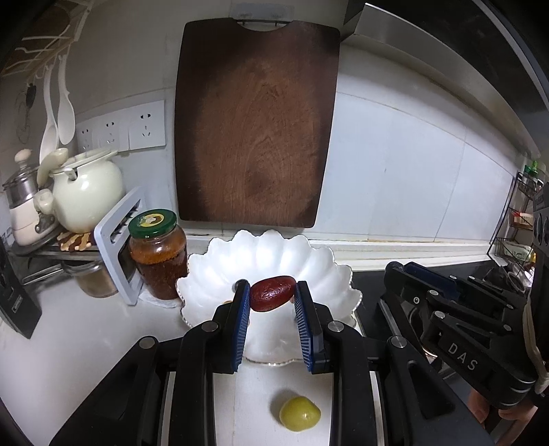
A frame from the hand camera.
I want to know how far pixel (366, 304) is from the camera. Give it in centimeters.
36 cm
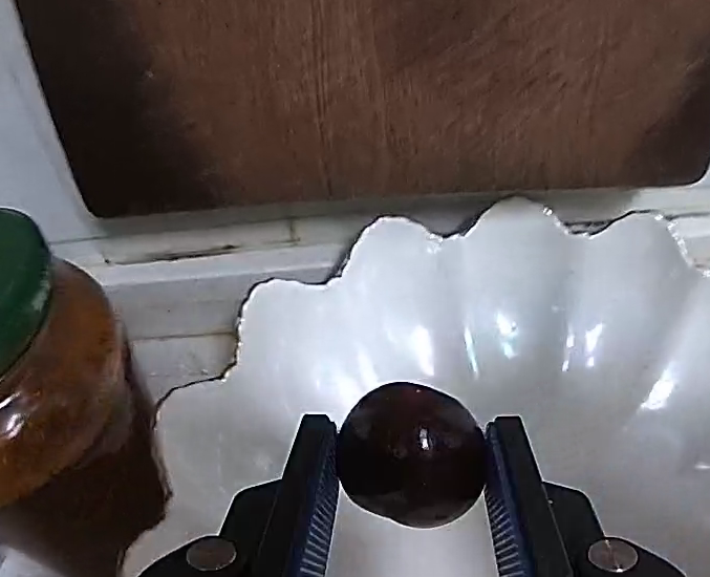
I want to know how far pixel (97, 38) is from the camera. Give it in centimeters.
20 cm
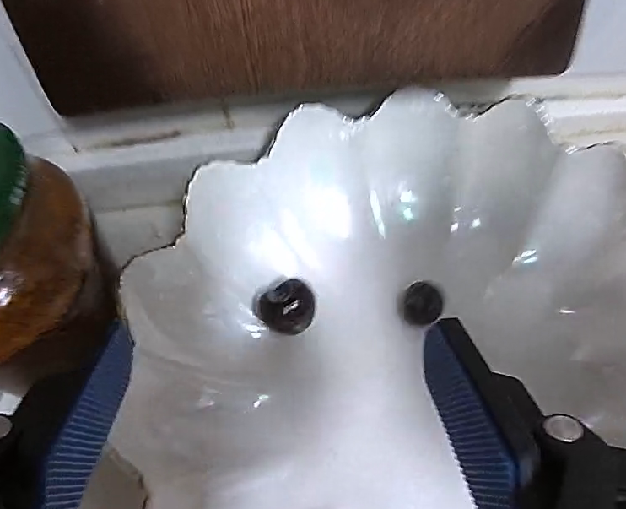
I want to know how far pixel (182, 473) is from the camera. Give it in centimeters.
20 cm
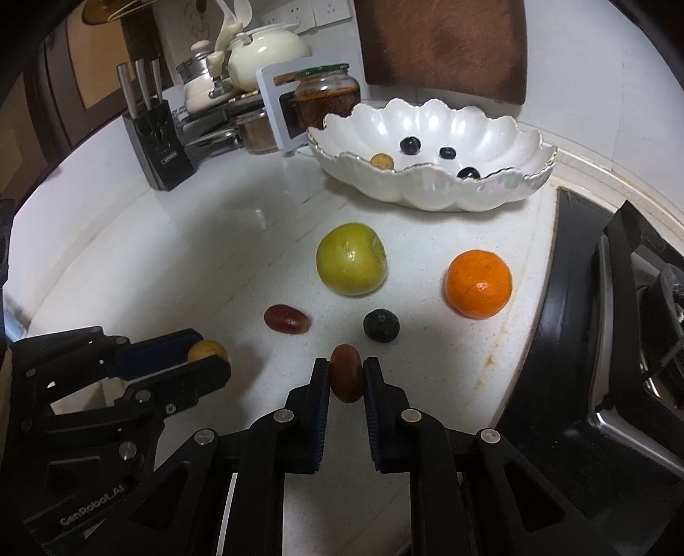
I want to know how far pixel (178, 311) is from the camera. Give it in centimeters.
21 cm
